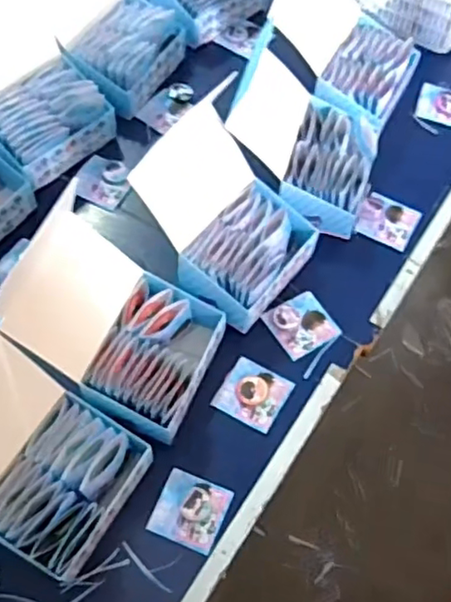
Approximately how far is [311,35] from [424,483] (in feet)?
3.248

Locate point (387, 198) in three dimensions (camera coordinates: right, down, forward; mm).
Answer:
(211, -130, 848)

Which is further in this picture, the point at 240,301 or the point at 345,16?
the point at 345,16

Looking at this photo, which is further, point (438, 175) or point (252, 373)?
point (438, 175)

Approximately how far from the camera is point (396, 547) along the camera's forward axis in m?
1.335

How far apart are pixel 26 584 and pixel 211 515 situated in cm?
18.9

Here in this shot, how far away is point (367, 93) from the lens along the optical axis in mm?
861

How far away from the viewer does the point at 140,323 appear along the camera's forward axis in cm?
65.1

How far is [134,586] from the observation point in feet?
1.881

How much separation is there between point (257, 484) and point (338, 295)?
25.8 centimetres

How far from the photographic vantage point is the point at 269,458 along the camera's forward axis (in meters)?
0.645

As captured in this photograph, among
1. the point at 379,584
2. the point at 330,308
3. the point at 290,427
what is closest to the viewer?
the point at 290,427

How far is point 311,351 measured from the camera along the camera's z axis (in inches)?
28.12

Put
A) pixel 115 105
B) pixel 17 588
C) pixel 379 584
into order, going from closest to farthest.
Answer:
pixel 17 588 → pixel 115 105 → pixel 379 584

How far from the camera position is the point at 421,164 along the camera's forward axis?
0.897 meters

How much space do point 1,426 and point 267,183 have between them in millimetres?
411

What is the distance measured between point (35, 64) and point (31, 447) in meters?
0.496

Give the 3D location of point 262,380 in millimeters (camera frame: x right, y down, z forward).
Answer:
(40, 89, 689)

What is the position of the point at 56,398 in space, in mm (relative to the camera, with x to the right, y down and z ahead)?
(-163, 95, 594)

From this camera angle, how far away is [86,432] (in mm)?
583

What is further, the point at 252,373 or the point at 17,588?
the point at 252,373

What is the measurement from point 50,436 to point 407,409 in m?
1.058

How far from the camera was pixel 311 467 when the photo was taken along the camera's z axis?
1.382 meters
